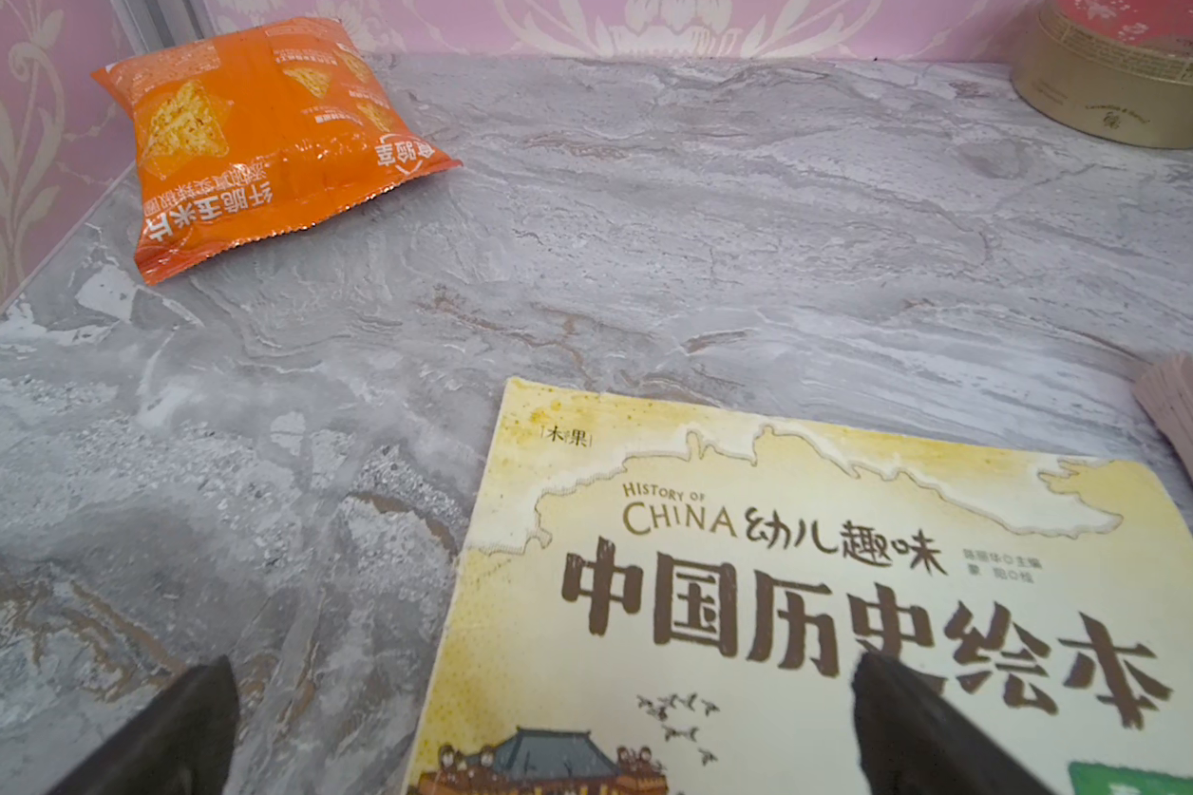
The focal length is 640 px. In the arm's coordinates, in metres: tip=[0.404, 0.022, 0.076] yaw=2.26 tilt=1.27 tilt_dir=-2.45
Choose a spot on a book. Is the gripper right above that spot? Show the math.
Book: at (699, 553)
Spot straight below the gripper: (547, 793)
Gap right in the image ≈ 0.042 m
Gap up in the image ≈ 0.051 m
Image right, in the arm's axes = (cos(yaw), sin(yaw)) = (cos(2.26), sin(2.26)) = (-0.636, 0.772)
Image up, in the arm's axes = (-sin(yaw), cos(yaw)) = (-0.772, -0.636)
Move = gap right · image right + gap up · image up = 0.042 · (-0.636, 0.772) + 0.051 · (-0.772, -0.636) = (-0.066, 0.000) m
New position = tip + move = (0.404, 0.022) + (-0.066, 0.000) = (0.338, 0.022) m
Distance to move = √((-0.066)² + 0.000²) = 0.066 m
Lined up (within 0.02 m)? 0.066 ≥ 0.02, so no
